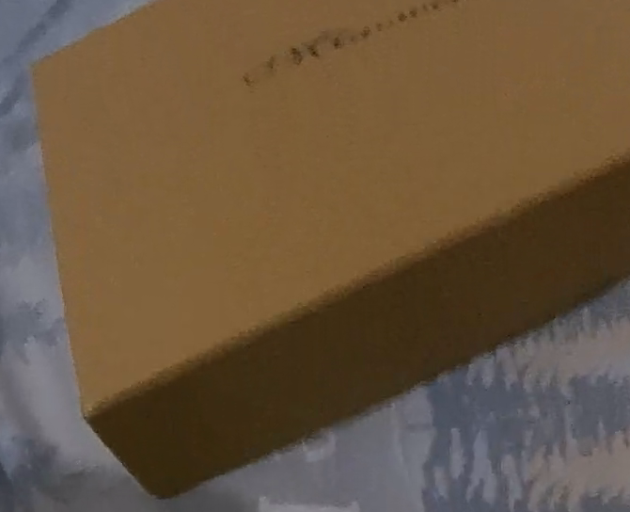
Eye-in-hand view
Query: What distance separates the spot at pixel [79, 478] from the camera?
Result: 8.3 in
Query: I need to know which is nearer the camera, the spot at pixel [529, 209] or the spot at pixel [10, 416].
Result: the spot at pixel [529, 209]
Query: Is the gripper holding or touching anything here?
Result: No gripper is visible.
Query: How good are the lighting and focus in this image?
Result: The image is dim and rather soft, with fine details blurred.
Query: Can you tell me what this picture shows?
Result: A plain brown box with a faint line of dark marks on top rests on a patterned blue-grey and pale cloth.
Query: What's the range from the camera to the orange flat box near [370, 165]?
Result: 8.0 in
